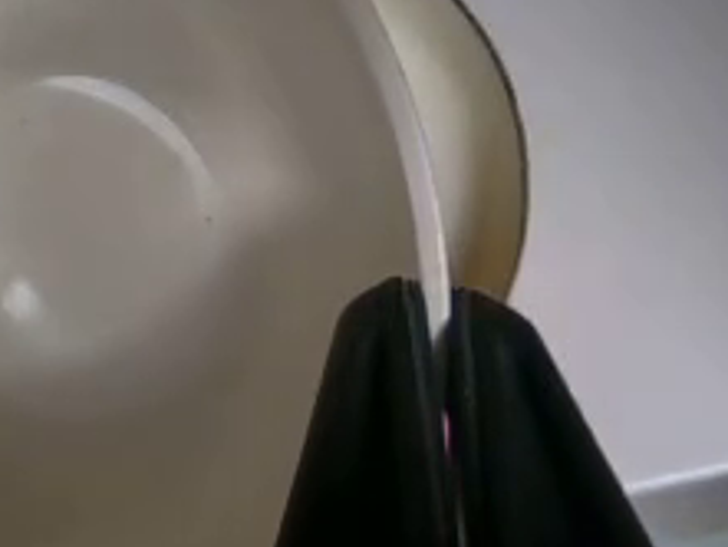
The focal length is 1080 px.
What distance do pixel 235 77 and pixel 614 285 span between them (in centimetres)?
8.8

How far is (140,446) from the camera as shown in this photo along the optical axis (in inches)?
7.29

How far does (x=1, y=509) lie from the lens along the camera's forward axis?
7.21 inches

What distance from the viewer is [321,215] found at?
0.545 feet

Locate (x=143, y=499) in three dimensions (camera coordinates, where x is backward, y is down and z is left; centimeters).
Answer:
(-18.0, 3.8, 3.7)

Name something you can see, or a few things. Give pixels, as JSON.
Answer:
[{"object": "plate", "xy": [466, 74]}]

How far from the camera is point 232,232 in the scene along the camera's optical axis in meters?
0.183

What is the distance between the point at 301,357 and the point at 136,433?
37 millimetres

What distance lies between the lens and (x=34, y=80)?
19.0 centimetres

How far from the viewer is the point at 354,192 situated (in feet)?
0.515

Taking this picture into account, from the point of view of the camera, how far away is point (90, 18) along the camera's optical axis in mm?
182

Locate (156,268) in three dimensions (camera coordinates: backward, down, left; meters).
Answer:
(-0.190, -0.001, 0.036)

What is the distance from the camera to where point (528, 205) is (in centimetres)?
22.1

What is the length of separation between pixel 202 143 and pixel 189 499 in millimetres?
60
